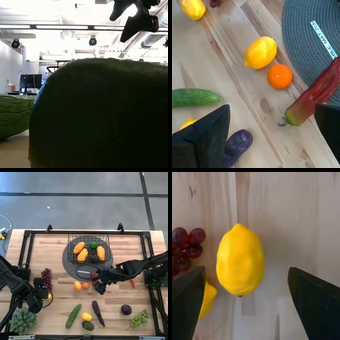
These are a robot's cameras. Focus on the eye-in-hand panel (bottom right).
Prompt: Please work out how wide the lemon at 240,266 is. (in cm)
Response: 4.3 cm, roughly.

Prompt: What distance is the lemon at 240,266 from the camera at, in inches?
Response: I'd say 6.0 in.

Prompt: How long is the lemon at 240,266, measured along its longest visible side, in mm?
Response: I'd put the lemon at 240,266 at 66 mm.

